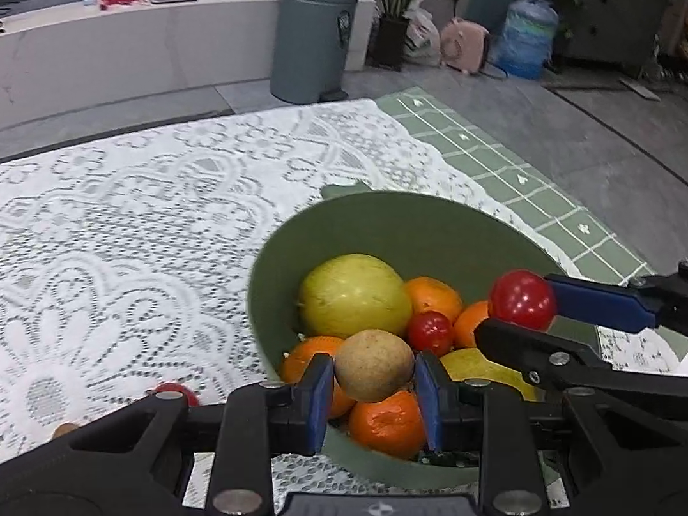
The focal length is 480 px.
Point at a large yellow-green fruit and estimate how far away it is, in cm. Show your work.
Pixel: (354, 295)
Edges: (298, 300), (406, 291)
Apparent size = sqrt((406 - 298)^2 + (300 - 291)^2) = 108 px
Physical size: about 6.5 cm
Distance from the camera = focal length * physical size / apparent size = 480 * 6.5 / 108 = 28.9 cm
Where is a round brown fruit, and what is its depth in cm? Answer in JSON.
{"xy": [374, 364], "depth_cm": 14.8}
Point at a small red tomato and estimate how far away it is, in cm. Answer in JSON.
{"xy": [428, 332], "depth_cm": 27.9}
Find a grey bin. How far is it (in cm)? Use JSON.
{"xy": [312, 39], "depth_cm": 137.2}
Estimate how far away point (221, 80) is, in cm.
150.7
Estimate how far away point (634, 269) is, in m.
0.454
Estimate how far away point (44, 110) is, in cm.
117.1
